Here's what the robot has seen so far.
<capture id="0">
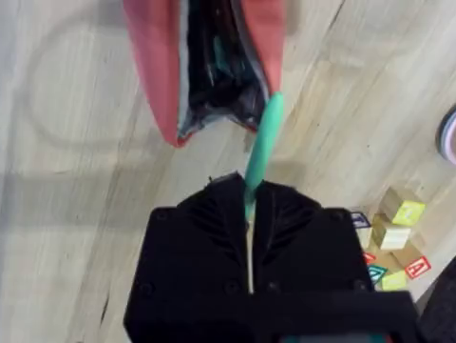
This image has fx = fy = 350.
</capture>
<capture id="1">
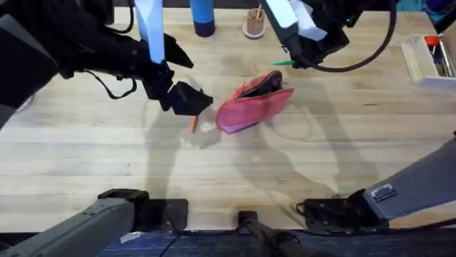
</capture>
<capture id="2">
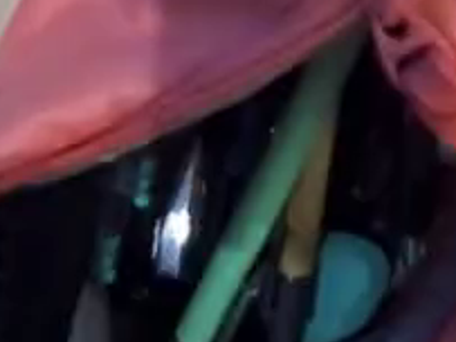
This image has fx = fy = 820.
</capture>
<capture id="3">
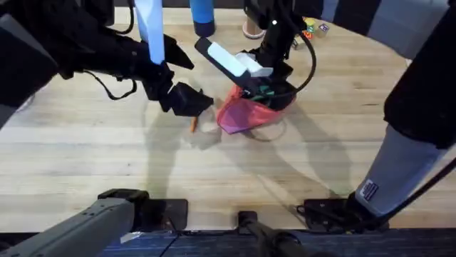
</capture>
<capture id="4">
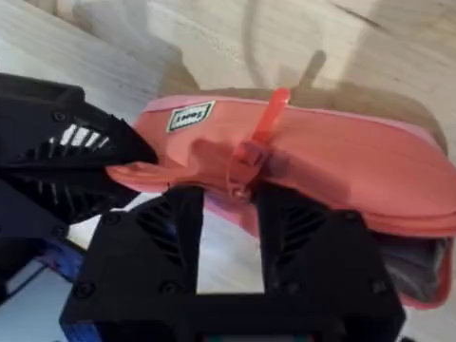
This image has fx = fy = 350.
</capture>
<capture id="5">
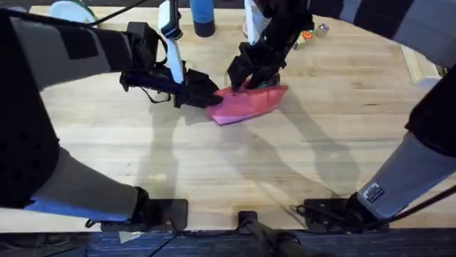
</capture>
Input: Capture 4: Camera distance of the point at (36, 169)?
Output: About 19.7 cm
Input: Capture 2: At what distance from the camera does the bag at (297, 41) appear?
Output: About 14.9 cm
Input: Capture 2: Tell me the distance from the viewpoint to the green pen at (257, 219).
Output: About 21.8 cm
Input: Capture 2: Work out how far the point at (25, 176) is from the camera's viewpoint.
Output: About 18.3 cm
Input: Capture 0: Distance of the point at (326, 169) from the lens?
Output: About 36.5 cm
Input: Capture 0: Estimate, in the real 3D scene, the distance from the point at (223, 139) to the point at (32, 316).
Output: About 30.9 cm
